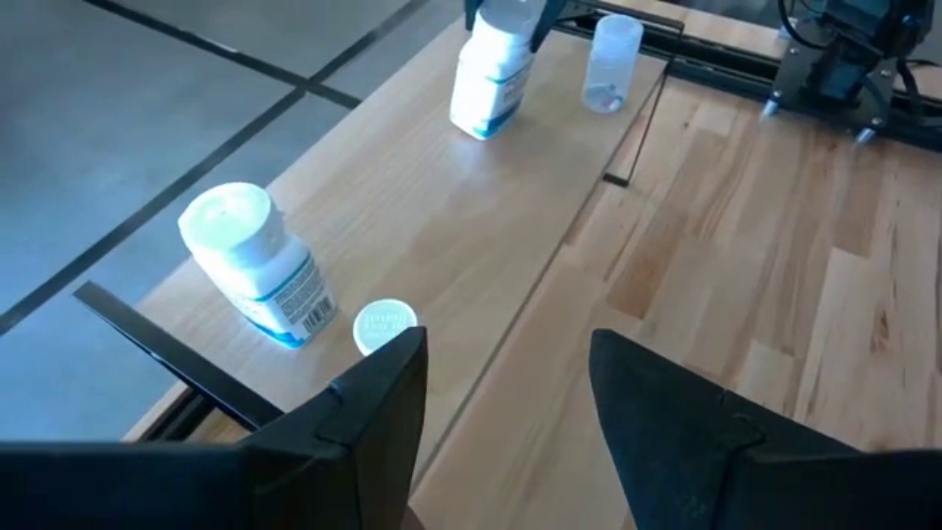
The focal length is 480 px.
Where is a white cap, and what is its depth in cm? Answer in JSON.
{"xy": [387, 315], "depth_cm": 19.5}
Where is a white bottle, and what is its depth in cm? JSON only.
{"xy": [253, 256], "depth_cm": 20.1}
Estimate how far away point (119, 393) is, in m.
1.286
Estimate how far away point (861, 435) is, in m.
0.363
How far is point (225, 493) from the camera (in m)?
0.034
